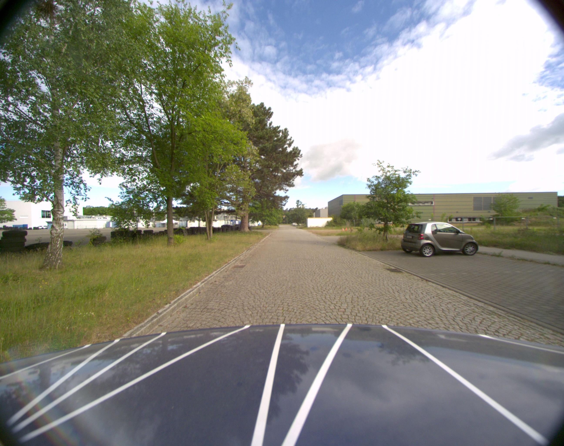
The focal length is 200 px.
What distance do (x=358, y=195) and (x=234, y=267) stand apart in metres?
62.4

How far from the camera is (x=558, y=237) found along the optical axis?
10.3 metres

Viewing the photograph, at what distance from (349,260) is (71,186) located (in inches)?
459

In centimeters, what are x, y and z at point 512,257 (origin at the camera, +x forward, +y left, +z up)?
(856, -992, -138)

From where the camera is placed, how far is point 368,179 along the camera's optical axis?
505 inches

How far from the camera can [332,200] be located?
261ft

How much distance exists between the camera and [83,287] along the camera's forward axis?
420 cm

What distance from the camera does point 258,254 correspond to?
10913mm

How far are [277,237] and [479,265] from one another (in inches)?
672

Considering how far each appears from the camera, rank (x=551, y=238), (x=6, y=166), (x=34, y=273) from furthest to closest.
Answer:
(x=551, y=238) > (x=34, y=273) > (x=6, y=166)

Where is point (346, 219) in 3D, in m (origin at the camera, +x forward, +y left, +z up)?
(50.76, -16.22, 1.56)

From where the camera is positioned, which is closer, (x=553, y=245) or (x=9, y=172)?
(x=9, y=172)

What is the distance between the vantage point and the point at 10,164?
16.1 feet

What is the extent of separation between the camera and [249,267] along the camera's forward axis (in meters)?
7.95

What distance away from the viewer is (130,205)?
11384 mm

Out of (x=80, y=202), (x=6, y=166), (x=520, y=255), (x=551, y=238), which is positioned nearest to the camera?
(x=6, y=166)

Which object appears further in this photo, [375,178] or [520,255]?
[375,178]

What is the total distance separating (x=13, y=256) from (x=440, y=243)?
1679cm

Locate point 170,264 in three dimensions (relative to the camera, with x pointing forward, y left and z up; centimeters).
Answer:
(688, 391, -135)

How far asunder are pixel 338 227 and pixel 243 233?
88.9 feet

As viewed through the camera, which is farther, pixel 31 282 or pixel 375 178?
pixel 375 178

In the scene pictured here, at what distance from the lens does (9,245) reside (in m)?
7.66

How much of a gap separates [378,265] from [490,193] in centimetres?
8334
